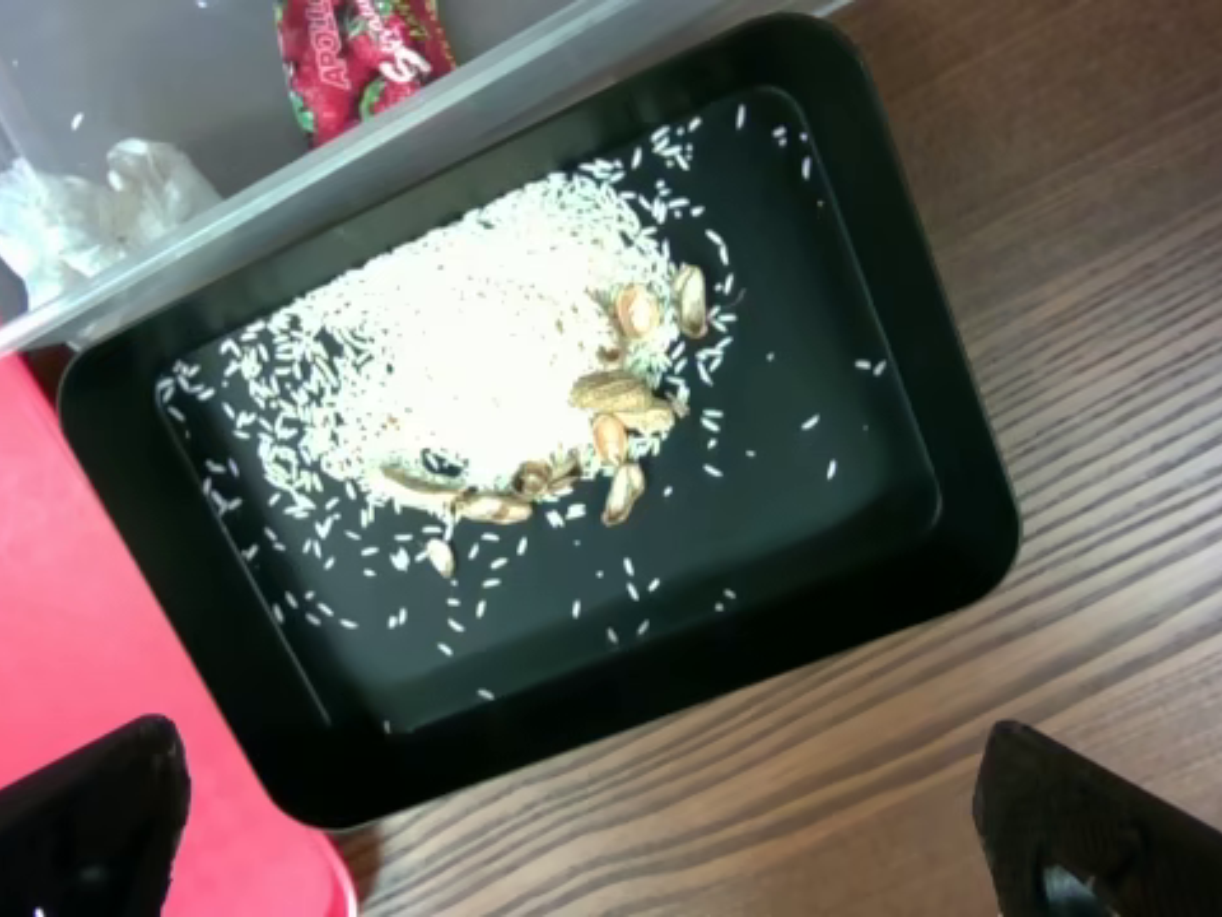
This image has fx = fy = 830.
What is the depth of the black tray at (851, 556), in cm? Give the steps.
Actual size ≈ 27.3 cm
Opposite edges: (177, 626), (936, 278)
Apparent size = √((936 - 177)² + (626 - 278)²) = 835 px
Distance from the camera = focal length × actual size / apparent size = 830 × 27.3 / 835 = 27.1 cm
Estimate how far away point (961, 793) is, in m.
0.316
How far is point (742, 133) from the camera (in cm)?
26.8
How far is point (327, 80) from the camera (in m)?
0.262
